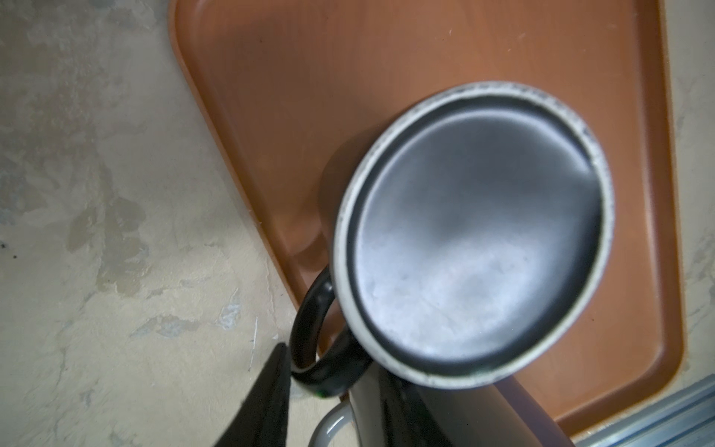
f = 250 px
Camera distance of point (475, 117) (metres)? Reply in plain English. The depth of point (475, 117) is 0.059 m.
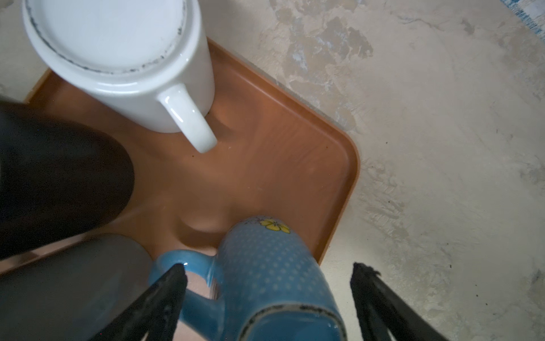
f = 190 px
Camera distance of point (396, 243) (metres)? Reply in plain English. The depth of point (396, 243) is 0.211 m.
